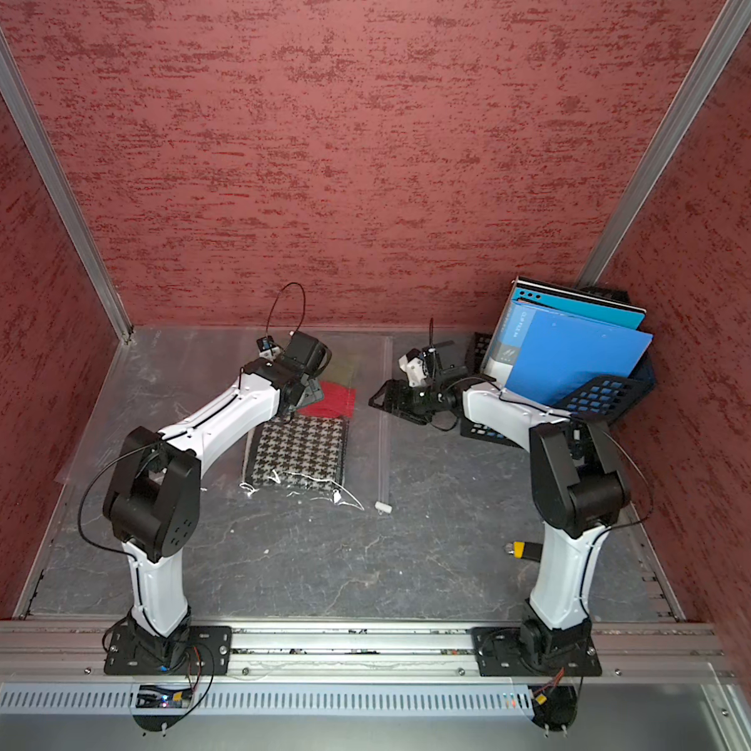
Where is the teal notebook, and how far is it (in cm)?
(540, 294), 87.6 cm
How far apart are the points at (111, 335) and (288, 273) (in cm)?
52.2
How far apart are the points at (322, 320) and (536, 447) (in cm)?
77.6
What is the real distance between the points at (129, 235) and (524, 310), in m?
0.870
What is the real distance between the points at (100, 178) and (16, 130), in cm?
15.4
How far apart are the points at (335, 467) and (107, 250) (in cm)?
73.8
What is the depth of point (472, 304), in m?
1.187
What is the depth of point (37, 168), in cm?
88.9
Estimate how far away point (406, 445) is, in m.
1.010
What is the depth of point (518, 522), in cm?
90.8
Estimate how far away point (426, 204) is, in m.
0.972
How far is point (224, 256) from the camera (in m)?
1.081
